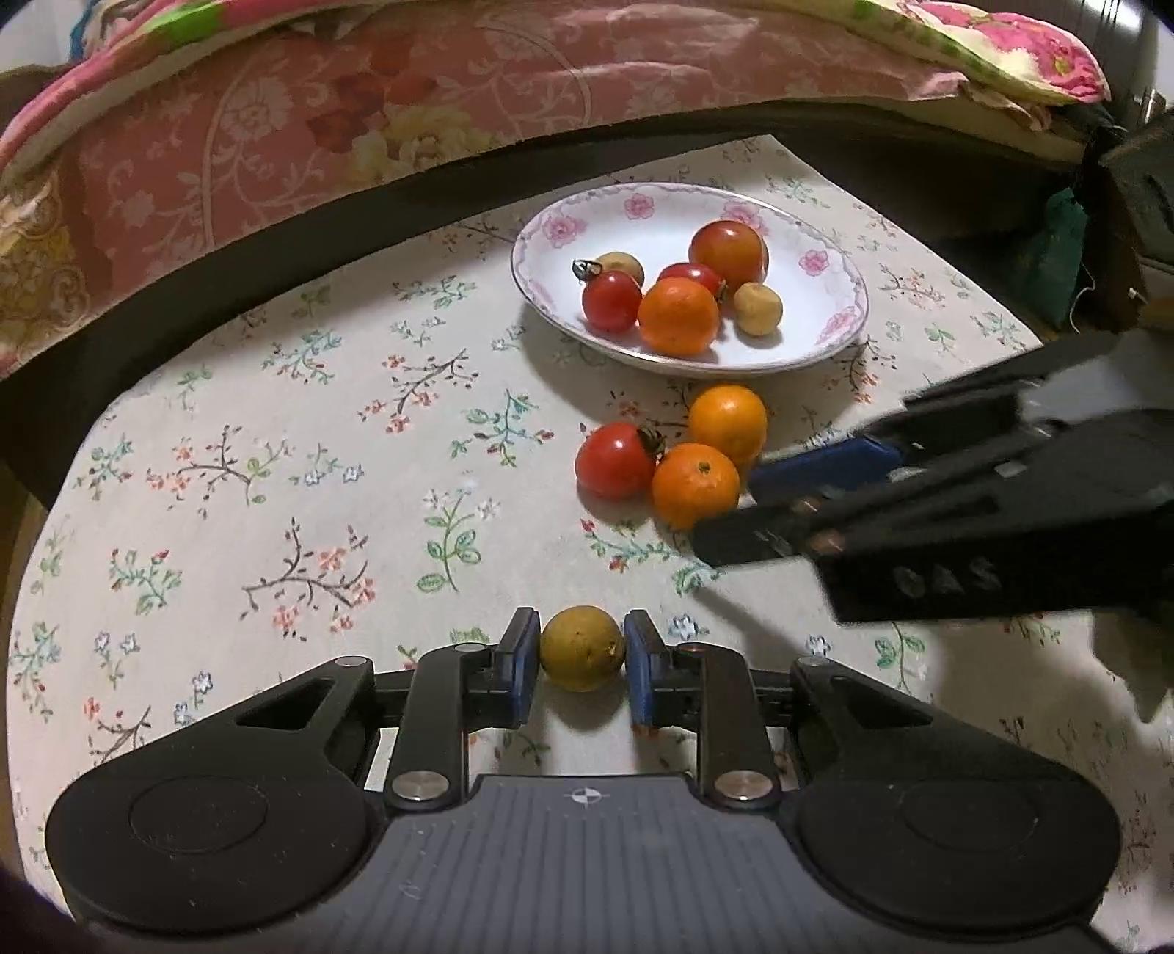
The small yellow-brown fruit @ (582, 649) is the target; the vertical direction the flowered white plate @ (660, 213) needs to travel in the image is down.
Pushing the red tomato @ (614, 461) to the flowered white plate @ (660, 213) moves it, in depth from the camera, farther
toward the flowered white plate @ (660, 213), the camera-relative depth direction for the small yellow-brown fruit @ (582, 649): farther
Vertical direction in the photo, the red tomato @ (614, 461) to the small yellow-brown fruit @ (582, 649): down.
